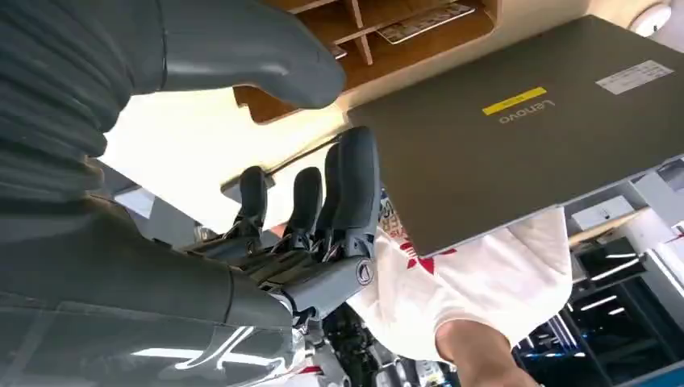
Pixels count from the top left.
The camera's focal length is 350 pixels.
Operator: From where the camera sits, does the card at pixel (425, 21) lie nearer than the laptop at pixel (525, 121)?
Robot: Yes.
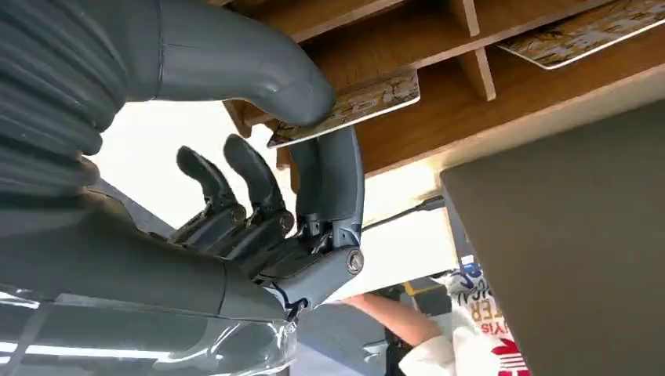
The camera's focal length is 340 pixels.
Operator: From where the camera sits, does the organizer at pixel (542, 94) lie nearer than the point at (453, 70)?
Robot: Yes.
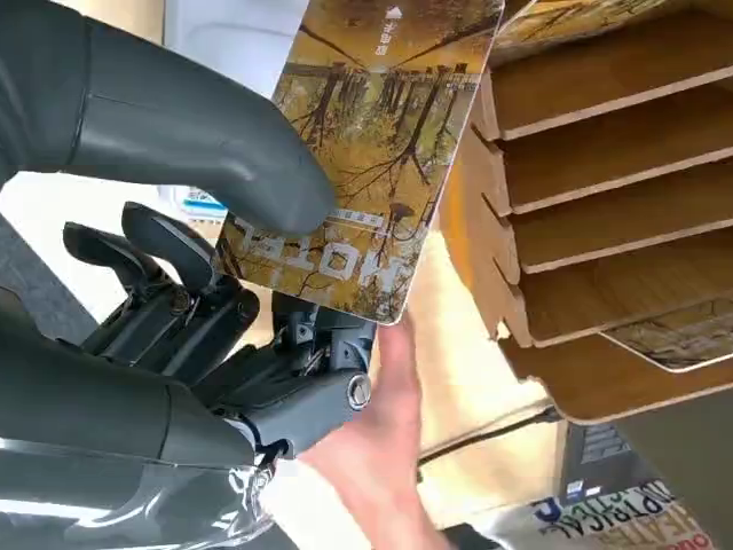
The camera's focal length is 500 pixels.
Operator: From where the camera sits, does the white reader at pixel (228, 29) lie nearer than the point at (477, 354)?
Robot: Yes.
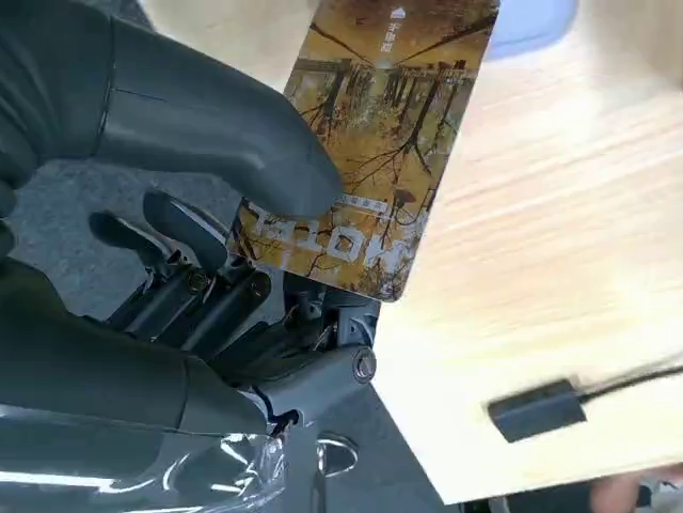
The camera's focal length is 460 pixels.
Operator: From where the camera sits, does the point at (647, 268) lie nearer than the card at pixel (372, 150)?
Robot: No.
